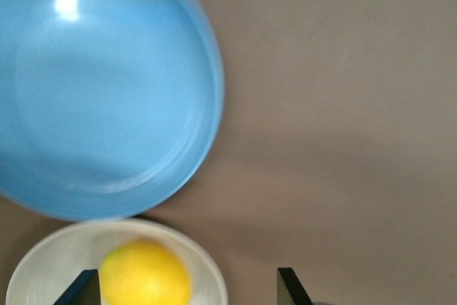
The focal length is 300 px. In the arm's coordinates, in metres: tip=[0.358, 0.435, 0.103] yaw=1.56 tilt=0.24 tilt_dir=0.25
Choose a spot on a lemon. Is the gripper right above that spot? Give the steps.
Lemon: at (146, 284)
Where the gripper would land: (187, 195)
Error right in the image ~ -0.035 m
Error up in the image ~ -0.058 m
Image right, in the arm's axes = (cos(yaw), sin(yaw)) = (cos(1.56), sin(1.56)) = (0.011, 1.000)
Image up, in the arm's axes = (-sin(yaw), cos(yaw)) = (-1.000, 0.011)
Move = error right * image right + error up * image up = -0.035 * (0.011, 1.000) + (-0.058) * (-1.000, 0.011) = (0.058, -0.036) m
New position = tip + move = (0.358, 0.435) + (0.058, -0.036) = (0.416, 0.399) m
Distance to move = sqrt(0.058**2 + (-0.036)**2) = 0.068 m
Lined up (within 0.02 m)? 0.068 >= 0.02, so no
